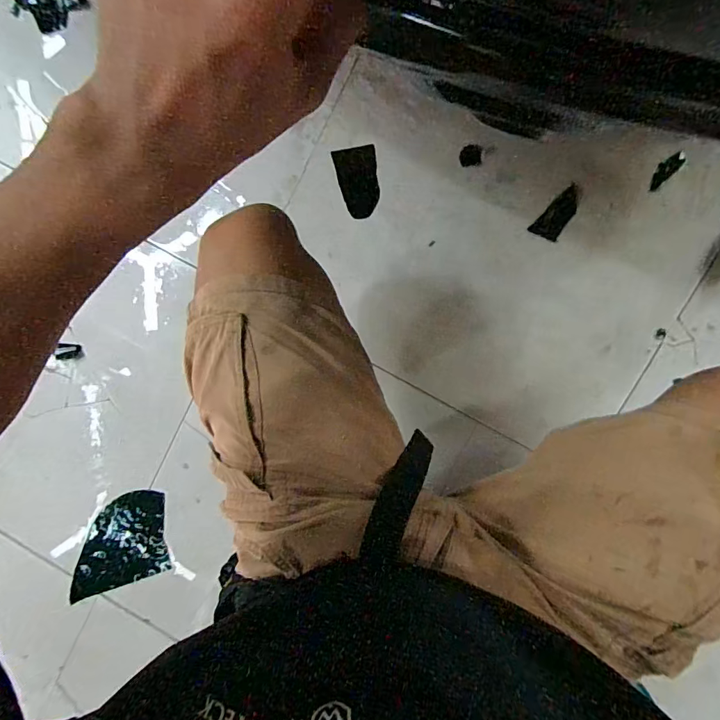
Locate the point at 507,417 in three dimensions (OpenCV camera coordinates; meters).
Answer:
(0.231, 0.090, 0.683)

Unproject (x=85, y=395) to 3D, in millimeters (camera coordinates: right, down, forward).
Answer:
(-476, 62, 756)

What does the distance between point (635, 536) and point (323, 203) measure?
0.585 meters

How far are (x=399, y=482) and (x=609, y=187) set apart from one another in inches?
21.20

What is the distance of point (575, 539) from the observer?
1.226 feet

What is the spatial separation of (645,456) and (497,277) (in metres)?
0.366

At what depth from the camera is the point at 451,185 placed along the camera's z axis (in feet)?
2.189

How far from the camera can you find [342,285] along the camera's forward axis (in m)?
0.692

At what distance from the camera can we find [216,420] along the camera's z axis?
0.409 metres

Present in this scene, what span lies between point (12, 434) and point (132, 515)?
0.245 m

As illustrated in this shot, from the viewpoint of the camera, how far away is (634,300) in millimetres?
645

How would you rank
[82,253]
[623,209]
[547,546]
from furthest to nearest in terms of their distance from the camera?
1. [623,209]
2. [547,546]
3. [82,253]

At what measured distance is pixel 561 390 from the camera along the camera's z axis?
0.663 metres

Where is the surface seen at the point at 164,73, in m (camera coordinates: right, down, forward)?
(-0.064, -0.093, 0.142)

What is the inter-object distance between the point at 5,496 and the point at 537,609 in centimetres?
88.0

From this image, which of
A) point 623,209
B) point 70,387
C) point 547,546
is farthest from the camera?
point 70,387

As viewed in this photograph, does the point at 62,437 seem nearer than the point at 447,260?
No

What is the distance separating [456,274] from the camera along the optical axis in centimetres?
67.2

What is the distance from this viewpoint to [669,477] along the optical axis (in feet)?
1.144

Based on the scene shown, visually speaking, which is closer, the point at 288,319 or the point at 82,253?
the point at 82,253

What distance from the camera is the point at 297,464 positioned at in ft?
1.290

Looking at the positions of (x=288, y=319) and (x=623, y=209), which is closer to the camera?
(x=288, y=319)

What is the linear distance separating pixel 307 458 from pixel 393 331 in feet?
1.053
